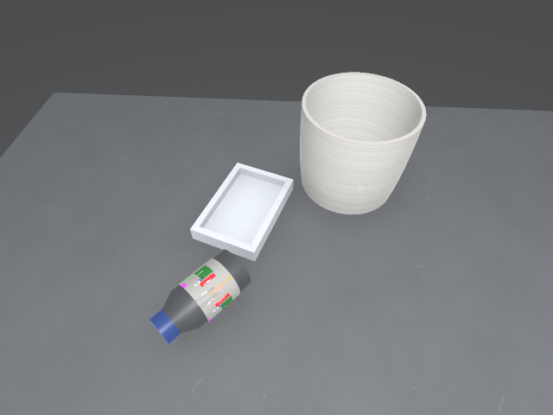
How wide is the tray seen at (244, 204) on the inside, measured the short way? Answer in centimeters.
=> 6.4 centimeters
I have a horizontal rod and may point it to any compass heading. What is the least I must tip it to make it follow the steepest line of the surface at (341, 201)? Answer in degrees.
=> 84 deg
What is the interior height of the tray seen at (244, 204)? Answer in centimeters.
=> 1.1 centimeters
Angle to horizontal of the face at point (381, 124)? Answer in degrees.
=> 87 deg
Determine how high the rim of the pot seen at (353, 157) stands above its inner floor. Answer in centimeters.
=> 11.4 centimeters
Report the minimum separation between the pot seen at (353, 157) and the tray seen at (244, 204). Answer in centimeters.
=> 1.2 centimeters
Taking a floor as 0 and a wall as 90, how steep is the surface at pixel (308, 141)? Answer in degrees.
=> 89 deg
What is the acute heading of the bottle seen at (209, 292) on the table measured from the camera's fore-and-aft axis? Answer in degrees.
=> 44 deg
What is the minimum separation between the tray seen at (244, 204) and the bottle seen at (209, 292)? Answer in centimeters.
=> 1.7 centimeters
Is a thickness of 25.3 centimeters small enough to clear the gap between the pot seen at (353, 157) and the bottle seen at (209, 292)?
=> no
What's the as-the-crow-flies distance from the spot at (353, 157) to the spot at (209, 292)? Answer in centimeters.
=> 19.1 centimeters
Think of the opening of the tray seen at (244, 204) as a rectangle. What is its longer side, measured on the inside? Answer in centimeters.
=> 10.3 centimeters
